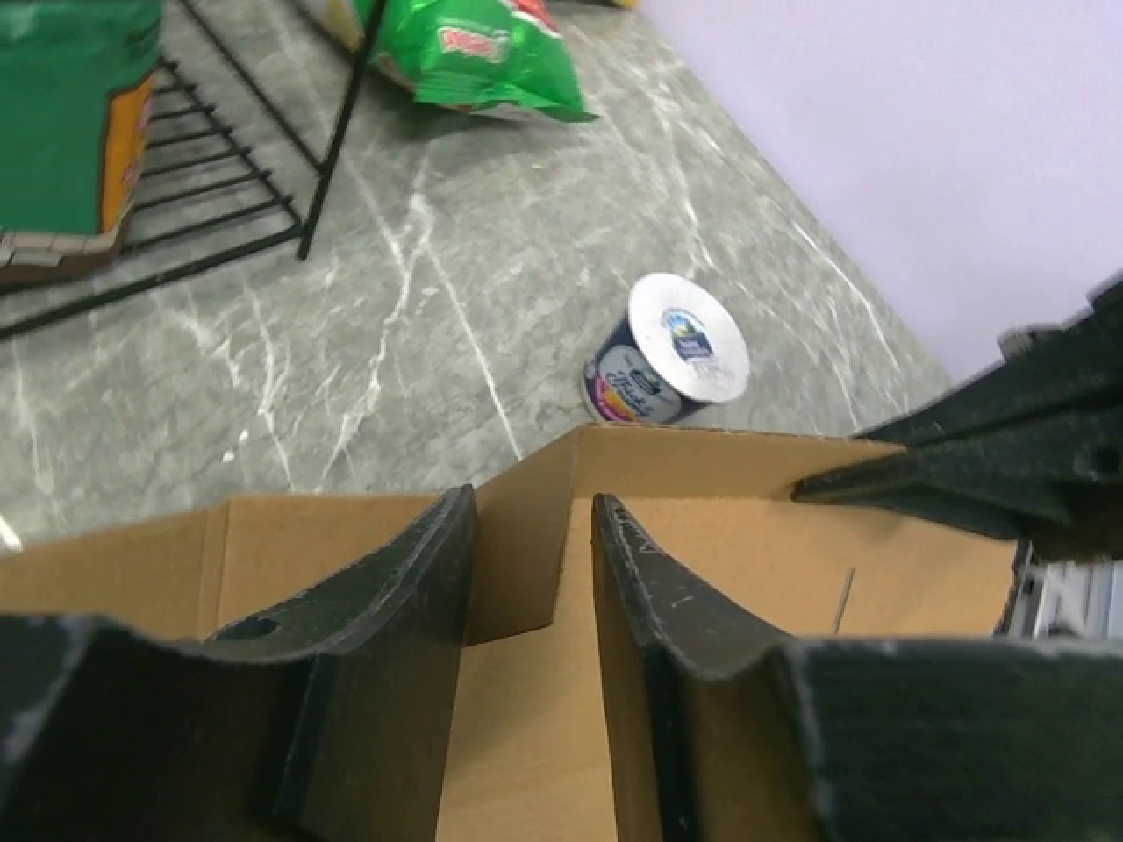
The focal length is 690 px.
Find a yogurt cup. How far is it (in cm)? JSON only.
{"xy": [672, 360], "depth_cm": 31.7}
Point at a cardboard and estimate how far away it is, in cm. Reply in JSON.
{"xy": [708, 490], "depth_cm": 21.4}
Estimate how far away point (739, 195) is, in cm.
55.4
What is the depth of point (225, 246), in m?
0.299
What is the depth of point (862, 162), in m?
0.597
